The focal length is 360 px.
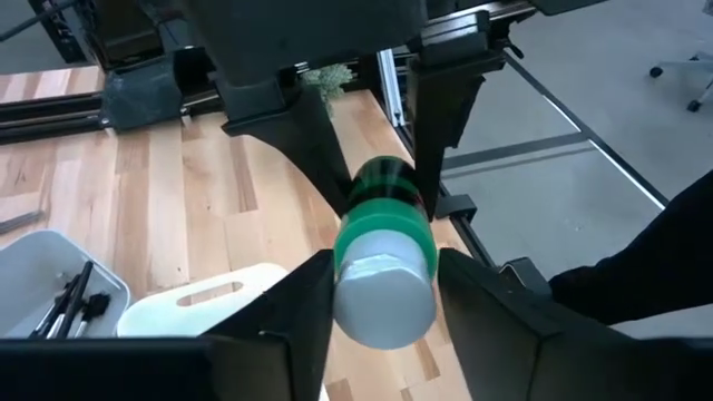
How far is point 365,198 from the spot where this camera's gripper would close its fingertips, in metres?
0.029

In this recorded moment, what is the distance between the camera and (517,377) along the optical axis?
0.213ft

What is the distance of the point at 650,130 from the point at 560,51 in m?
0.870

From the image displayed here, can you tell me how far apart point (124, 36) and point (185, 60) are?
418 millimetres

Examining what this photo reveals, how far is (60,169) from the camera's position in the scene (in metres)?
0.485

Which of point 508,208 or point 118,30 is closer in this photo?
point 118,30

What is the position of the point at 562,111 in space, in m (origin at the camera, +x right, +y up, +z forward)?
(1.161, 0.528, 2.046)

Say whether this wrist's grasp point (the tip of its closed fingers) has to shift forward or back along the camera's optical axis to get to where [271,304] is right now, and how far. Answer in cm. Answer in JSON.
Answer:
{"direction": "back", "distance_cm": 4.0}

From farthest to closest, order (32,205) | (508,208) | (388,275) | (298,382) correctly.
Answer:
(508,208)
(32,205)
(388,275)
(298,382)

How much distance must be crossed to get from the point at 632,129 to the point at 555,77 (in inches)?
22.20

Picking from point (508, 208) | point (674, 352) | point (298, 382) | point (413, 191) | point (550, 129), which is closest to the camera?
point (674, 352)

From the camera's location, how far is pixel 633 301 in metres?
0.755

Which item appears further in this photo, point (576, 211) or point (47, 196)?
point (576, 211)

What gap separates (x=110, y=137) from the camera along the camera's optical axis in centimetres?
53.2

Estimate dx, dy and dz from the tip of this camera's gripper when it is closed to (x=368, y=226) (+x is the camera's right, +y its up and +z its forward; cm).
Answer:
(-0.7, 1.2, 0.4)

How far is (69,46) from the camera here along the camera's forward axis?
6.788 feet

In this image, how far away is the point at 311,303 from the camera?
2.85 inches

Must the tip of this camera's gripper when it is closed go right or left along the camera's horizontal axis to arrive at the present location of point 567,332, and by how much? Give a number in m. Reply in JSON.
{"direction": "right", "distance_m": 0.025}

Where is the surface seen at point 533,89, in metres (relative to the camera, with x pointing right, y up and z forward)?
(1.062, 0.699, 2.185)

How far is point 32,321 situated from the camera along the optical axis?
35.3cm

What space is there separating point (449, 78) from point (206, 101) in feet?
1.731

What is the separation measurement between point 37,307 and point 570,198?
1.813 metres

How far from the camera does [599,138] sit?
6.291 feet

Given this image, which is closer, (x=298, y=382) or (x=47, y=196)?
(x=298, y=382)

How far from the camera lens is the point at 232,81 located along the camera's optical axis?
77 mm

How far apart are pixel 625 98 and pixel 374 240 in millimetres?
2702

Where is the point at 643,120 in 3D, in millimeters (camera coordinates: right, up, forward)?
(1626, 477, 2038)
